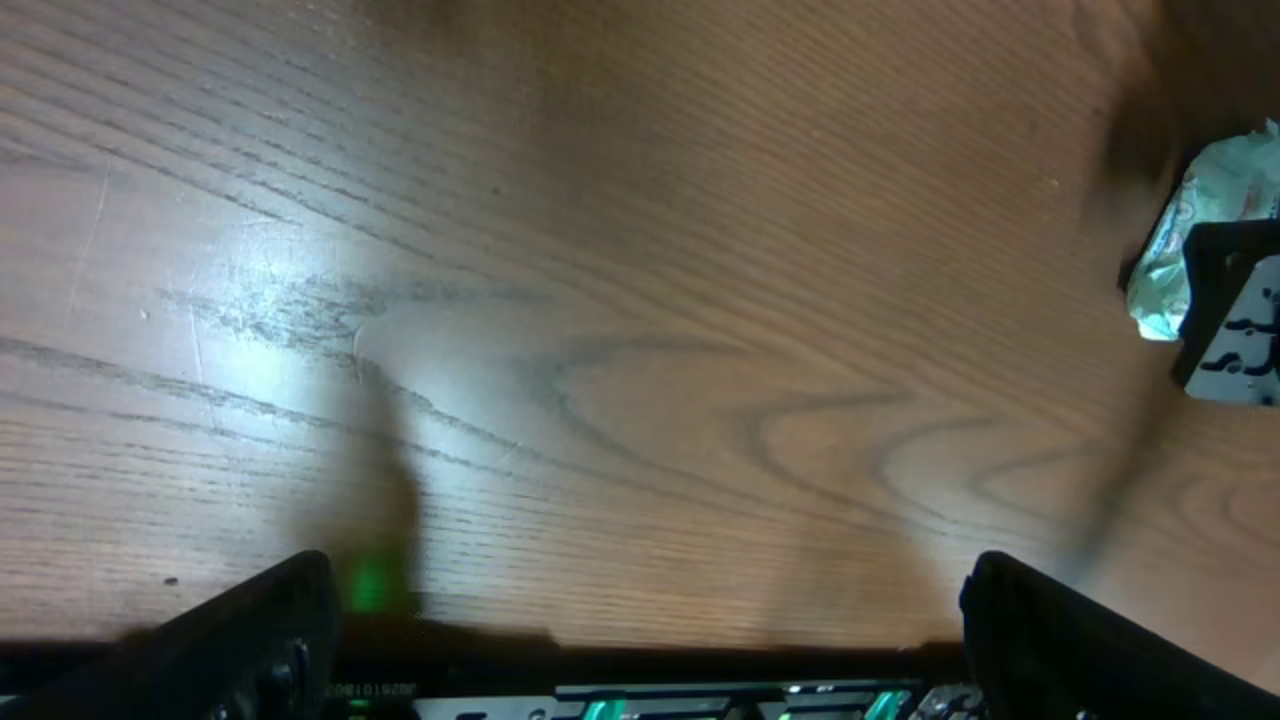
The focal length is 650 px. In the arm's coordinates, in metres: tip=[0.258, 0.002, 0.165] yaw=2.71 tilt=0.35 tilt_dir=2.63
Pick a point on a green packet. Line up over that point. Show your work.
Green packet: at (1229, 191)
Where the gripper would land: (480, 243)
Error right in the picture: about 0.386 m
Error up in the picture: about -0.001 m
Picture right, in the arm's axes = (cos(yaw), sin(yaw)) = (cos(2.71), sin(2.71)) = (-0.908, 0.418)
Picture up, in the arm's axes = (-sin(yaw), cos(yaw)) = (-0.418, -0.908)
Move = error right * picture right + error up * picture up = 0.386 * (-0.908, 0.418) + (-0.001) * (-0.418, -0.908) = (-0.350, 0.162) m
Goal = tip + move = (0.258, 0.002) + (-0.350, 0.162) = (-0.092, 0.164) m
Length of the move = sqrt((-0.350)^2 + 0.162^2) = 0.386 m
Lined up before the move (within 0.02 m)? 0.386 >= 0.02, so no
